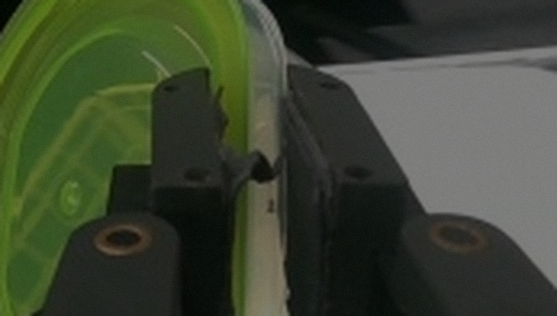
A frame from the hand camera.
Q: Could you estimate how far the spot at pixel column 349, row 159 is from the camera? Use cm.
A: approx. 8.6 cm
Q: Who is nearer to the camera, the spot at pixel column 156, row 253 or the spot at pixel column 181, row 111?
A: the spot at pixel column 156, row 253
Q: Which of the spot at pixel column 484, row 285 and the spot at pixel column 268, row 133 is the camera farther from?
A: the spot at pixel column 268, row 133
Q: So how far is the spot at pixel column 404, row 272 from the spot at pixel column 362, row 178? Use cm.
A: approx. 1.4 cm
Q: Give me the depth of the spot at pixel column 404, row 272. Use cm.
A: approx. 7.4 cm
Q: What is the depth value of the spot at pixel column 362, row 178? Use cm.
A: approx. 8.4 cm
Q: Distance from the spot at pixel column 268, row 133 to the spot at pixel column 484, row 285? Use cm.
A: approx. 5.3 cm
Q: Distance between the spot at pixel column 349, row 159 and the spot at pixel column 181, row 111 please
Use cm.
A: approx. 3.0 cm
